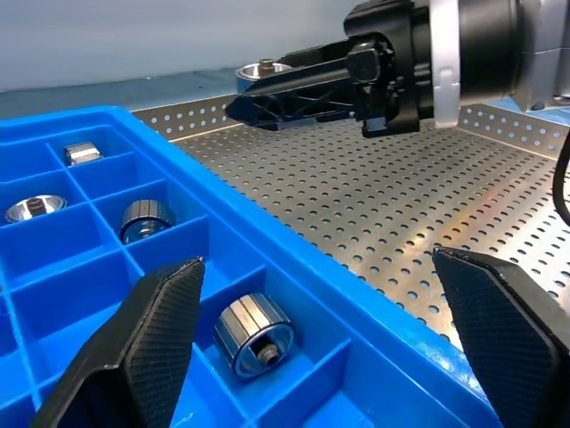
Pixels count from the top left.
The spot at [137, 254] and the spot at [452, 69] differ in depth, and the closer of them is the spot at [452, 69].
The spot at [422, 217] and the spot at [126, 358] differ in depth, and the closer of them is the spot at [126, 358].
The spot at [36, 380] and the spot at [485, 232] differ in depth, and the closer of them is the spot at [36, 380].
